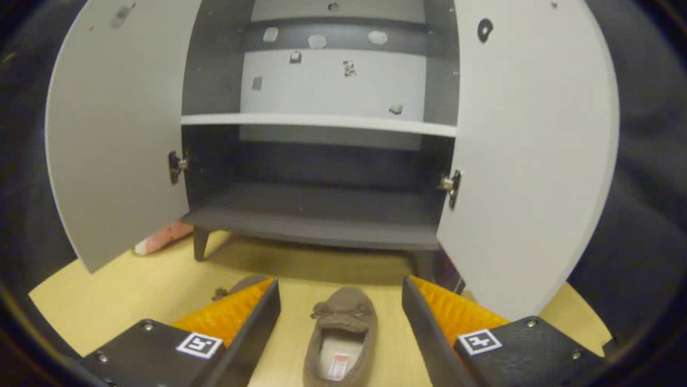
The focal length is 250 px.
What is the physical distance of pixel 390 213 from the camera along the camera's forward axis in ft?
1.567

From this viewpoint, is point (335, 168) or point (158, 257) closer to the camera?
point (158, 257)

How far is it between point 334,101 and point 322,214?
0.331 m

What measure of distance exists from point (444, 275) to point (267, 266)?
0.351 metres

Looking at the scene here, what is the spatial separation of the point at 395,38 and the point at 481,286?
0.643 m

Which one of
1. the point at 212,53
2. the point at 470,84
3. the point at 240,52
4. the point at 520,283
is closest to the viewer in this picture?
the point at 520,283

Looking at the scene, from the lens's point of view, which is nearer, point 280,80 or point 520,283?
point 520,283

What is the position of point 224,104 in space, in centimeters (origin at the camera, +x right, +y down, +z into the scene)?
(-28.7, -23.9, 49.8)

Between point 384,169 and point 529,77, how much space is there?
0.489 meters

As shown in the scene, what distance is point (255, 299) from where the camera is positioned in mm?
123

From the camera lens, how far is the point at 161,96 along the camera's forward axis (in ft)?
0.876

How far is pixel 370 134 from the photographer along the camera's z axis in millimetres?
603

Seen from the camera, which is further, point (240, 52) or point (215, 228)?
point (240, 52)

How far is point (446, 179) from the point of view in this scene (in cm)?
35.5

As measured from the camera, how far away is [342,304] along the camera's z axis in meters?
0.296

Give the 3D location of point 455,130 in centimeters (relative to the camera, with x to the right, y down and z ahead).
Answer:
(16.9, -10.5, 32.8)

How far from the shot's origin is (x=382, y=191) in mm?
609

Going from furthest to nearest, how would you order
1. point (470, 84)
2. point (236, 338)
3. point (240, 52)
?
point (240, 52) → point (470, 84) → point (236, 338)

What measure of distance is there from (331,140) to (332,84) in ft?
0.551

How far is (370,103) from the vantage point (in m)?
0.576

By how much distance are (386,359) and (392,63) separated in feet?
2.287

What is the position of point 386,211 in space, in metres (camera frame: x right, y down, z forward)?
(0.087, 0.042, 0.490)

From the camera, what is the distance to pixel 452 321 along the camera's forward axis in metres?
0.095
